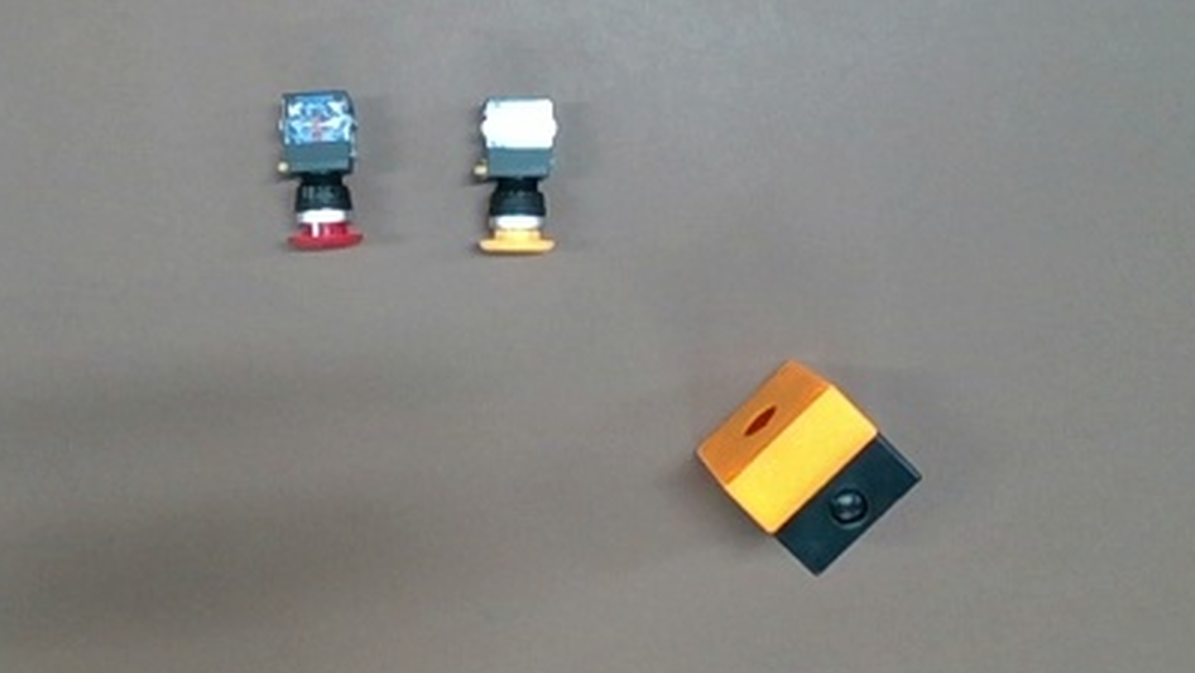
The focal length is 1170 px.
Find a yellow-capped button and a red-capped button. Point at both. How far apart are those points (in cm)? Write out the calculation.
Yellow-capped button: pixel (523, 166), depth ≈ 57.9 cm
Red-capped button: pixel (322, 166), depth ≈ 58.1 cm
Gap across the image ≈ 10.0 cm
Depth gap = 58.1 - 57.9 = 0.2 cm
Distance = √(gap across the image² + depth gap²) = √(10.0² + 0.2²) = 10.0 cm
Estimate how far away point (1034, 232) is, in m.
0.606
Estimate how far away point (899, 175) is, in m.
0.604
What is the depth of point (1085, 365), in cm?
61.5
